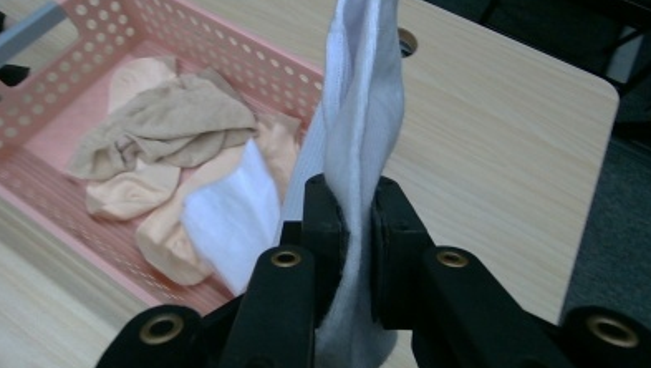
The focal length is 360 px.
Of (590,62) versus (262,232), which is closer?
(262,232)

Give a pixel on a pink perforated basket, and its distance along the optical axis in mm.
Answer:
(83, 32), 333 mm

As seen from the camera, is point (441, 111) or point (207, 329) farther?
point (441, 111)

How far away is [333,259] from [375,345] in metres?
0.029

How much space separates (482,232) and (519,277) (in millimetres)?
47

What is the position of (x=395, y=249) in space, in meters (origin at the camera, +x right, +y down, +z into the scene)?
(0.015, 0.014, 0.076)

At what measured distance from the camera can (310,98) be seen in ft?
1.051

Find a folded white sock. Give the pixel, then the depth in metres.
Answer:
(232, 213), 0.285 metres

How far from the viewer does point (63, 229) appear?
230 mm

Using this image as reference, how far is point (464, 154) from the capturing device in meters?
0.364

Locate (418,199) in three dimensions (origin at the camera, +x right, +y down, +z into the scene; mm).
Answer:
(87, 15, 340)

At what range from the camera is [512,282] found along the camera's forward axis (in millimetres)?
315

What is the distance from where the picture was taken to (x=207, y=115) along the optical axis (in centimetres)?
32.8

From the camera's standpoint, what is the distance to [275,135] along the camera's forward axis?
1.124 feet

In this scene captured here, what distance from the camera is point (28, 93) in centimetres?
31.6

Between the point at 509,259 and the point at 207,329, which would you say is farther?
the point at 509,259

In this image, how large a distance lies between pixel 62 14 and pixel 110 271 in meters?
0.245

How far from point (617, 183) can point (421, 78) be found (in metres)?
1.080

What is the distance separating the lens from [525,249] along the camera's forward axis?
32.8cm
